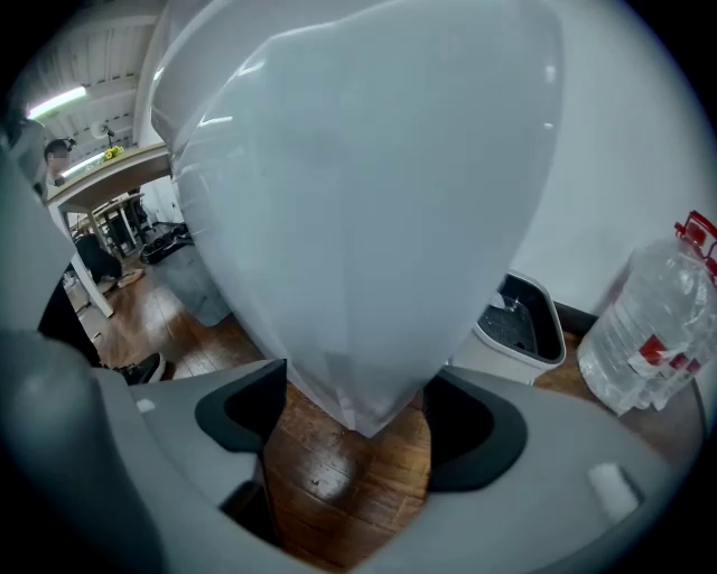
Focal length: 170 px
Q1. the camera and the spot at (288,427) more than 10cm apart? (Y/N)
A1. Y.

Q2. What's the distance to the spot at (215,316) from the camera position, in centimeters? Leave out the unit.
A2. 40.0

Q3. I'd like to know which is nearer the camera: the spot at (235,330) or the spot at (509,304).
A3. spot at (509,304)

Q4. How far away from the viewer does the spot at (305,407) sit, in centimeters? Leave out the unit.
A4. 26.1

